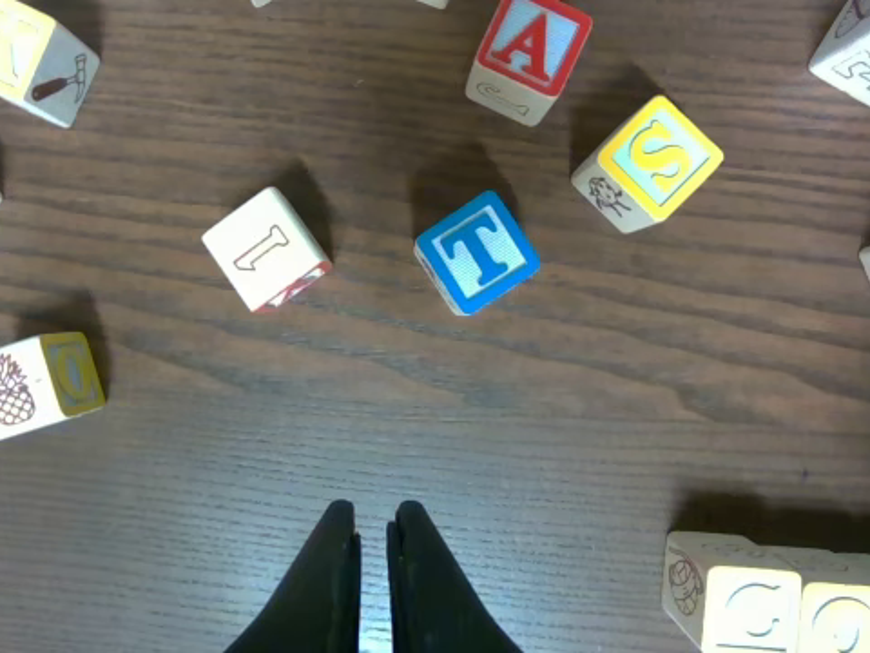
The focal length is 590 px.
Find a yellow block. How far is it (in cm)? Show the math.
Location: (662, 156)
Opposite edges: (625, 123), (693, 191)
Apparent size = sqrt((693 - 625)**2 + (191 - 123)**2) = 96 px
True size ~ 3.0 cm
Distance from the camera = focal length * true size / apparent size = 590 * 3.0 / 96 = 18.4 cm
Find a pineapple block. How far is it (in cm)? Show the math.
Location: (33, 389)
Opposite edges: (18, 343), (44, 425)
Apparent size = sqrt((44 - 18)**2 + (425 - 343)**2) = 86 px
True size ~ 2.8 cm
Distance from the camera = focal length * true size / apparent size = 590 * 2.8 / 86 = 19.2 cm
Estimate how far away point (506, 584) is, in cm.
22.2
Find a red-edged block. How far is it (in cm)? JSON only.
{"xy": [537, 33], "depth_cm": 18.6}
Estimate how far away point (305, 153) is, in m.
0.221
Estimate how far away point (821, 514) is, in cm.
21.6
